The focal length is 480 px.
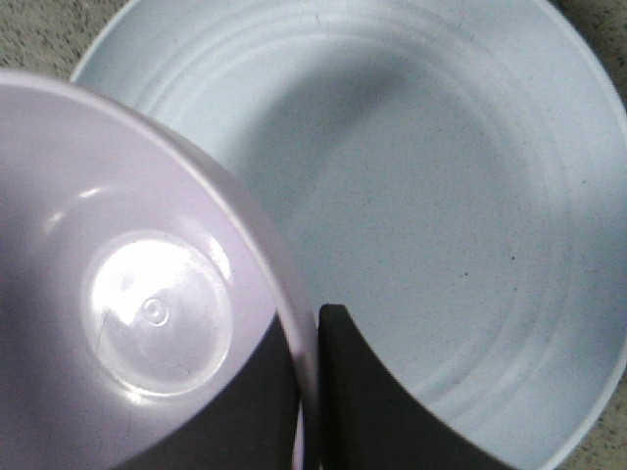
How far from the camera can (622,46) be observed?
0.496 ft

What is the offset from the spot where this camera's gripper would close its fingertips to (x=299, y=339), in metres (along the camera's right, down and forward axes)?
(-0.002, -0.006, -0.023)

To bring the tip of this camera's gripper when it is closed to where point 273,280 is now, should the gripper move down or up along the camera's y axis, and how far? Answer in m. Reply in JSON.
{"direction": "up", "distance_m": 0.018}

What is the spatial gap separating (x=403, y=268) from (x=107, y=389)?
0.105 m

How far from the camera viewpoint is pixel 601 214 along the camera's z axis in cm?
15.2

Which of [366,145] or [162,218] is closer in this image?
[162,218]

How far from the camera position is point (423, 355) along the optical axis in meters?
0.172

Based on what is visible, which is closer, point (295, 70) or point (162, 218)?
point (162, 218)

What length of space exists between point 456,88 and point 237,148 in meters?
0.082

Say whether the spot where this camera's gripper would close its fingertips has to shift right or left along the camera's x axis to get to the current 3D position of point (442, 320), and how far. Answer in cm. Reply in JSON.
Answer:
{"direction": "right", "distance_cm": 4.6}

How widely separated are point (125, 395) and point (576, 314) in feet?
0.475

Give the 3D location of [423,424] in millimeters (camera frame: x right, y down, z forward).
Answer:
(16, 30, 70)

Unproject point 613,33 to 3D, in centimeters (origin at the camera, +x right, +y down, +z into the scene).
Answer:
(9.4, -5.7, 15.2)

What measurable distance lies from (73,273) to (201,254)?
4.4 cm

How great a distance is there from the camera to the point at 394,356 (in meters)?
0.174

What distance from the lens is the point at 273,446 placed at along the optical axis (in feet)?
0.207

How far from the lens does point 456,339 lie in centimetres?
16.9

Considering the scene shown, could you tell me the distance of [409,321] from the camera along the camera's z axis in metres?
0.173

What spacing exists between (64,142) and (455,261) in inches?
4.94

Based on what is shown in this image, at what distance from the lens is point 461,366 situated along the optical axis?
0.168 metres

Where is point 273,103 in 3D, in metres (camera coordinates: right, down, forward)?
(-0.014, -0.043, 0.183)

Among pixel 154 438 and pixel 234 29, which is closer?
pixel 154 438

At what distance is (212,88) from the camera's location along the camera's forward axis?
0.186m

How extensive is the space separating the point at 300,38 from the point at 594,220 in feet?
0.380

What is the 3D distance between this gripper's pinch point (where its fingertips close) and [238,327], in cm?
3.0
